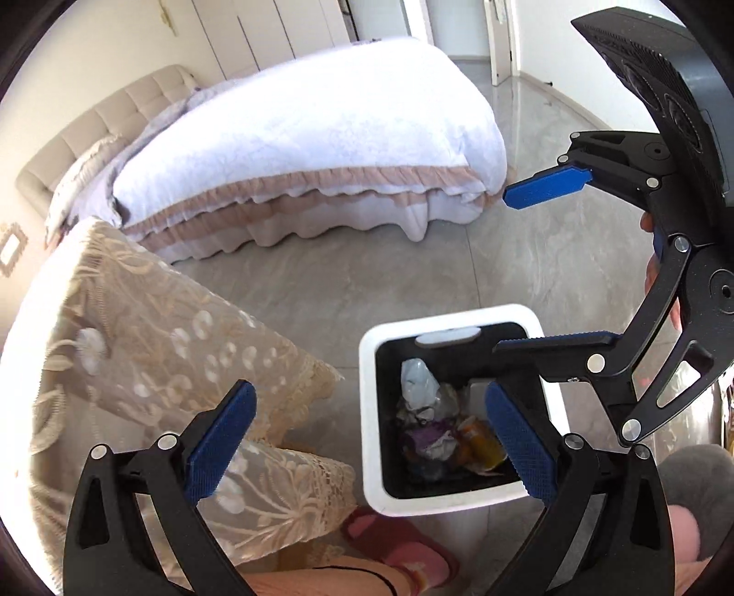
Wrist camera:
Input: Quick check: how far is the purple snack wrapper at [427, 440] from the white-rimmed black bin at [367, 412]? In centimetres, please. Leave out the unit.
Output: 15.4
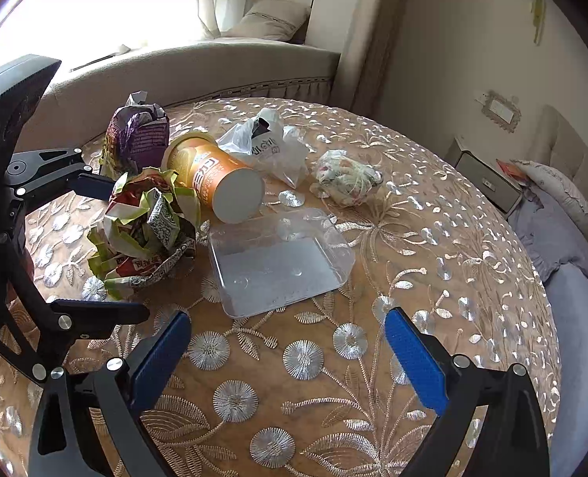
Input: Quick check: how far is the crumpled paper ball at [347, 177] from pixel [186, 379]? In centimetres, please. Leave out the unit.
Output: 19.6
